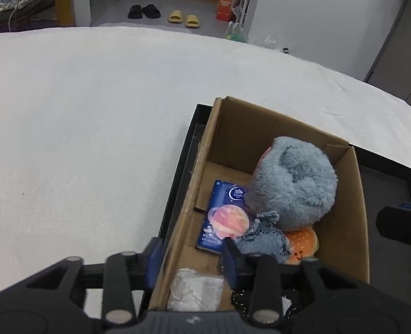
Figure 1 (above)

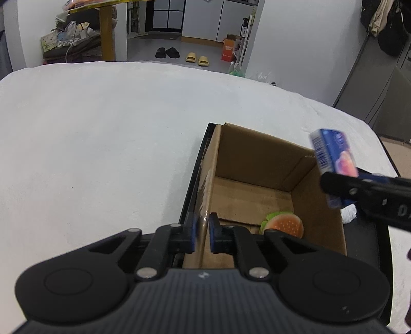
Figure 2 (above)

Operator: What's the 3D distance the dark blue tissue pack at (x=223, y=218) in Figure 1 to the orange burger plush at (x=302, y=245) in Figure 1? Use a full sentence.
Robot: Going straight from the dark blue tissue pack at (x=223, y=218) in Figure 1 to the orange burger plush at (x=302, y=245) in Figure 1 covers 8.2 cm.
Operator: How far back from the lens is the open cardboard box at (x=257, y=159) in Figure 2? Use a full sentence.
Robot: The distance from the camera to the open cardboard box at (x=257, y=159) in Figure 2 is 24.0 cm.
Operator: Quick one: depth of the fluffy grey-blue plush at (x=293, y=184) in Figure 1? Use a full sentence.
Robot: By my estimate, the fluffy grey-blue plush at (x=293, y=184) in Figure 1 is 20.2 cm from the camera.
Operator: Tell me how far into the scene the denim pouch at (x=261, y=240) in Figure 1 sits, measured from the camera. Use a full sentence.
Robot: Along the camera's viewing axis, the denim pouch at (x=261, y=240) in Figure 1 is 20.3 cm out.
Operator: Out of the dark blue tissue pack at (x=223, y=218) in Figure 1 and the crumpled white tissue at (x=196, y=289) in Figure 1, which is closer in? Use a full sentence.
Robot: The nearer to the camera, of the dark blue tissue pack at (x=223, y=218) in Figure 1 and the crumpled white tissue at (x=196, y=289) in Figure 1, is the crumpled white tissue.
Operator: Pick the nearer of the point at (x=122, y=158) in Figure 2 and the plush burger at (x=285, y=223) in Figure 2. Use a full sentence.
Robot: Weighing the point at (x=122, y=158) in Figure 2 against the plush burger at (x=285, y=223) in Figure 2 for camera distance, the nearer is the plush burger at (x=285, y=223) in Figure 2.
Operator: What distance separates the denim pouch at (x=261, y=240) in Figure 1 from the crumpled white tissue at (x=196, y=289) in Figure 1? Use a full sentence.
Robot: The distance of the denim pouch at (x=261, y=240) in Figure 1 from the crumpled white tissue at (x=196, y=289) in Figure 1 is about 6.8 cm.
